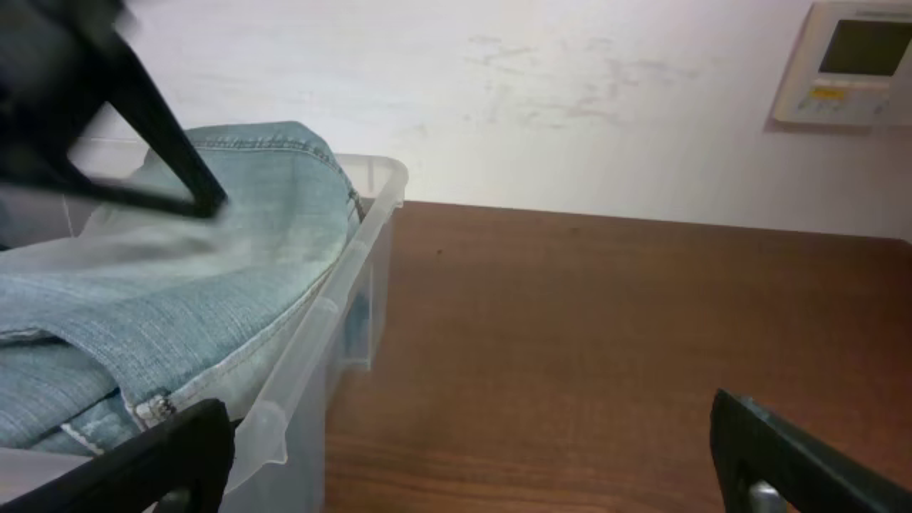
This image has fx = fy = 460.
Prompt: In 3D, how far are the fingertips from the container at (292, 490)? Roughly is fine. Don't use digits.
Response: Six inches.

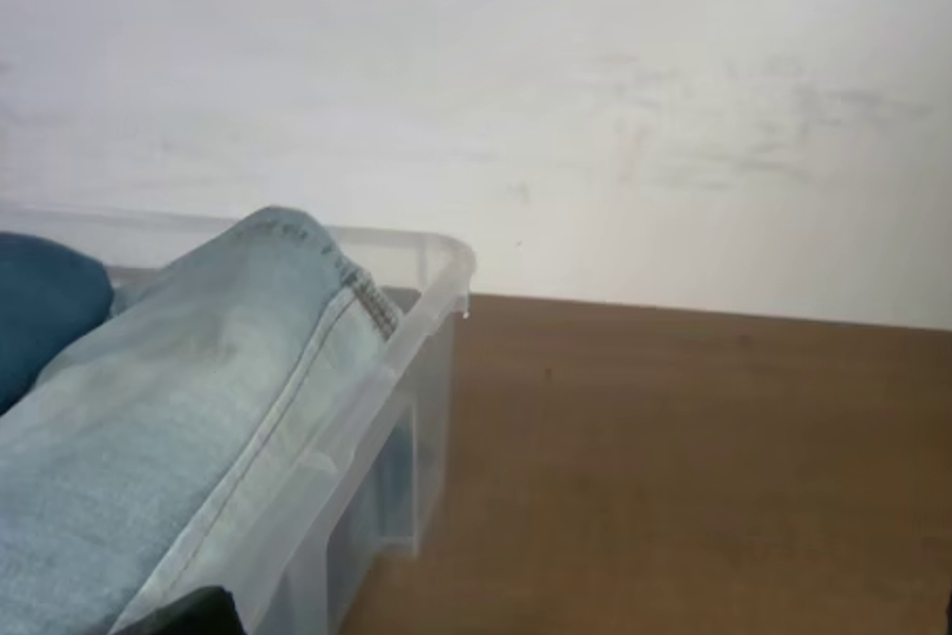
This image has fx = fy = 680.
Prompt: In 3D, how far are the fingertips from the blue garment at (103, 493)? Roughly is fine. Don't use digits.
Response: Six inches.

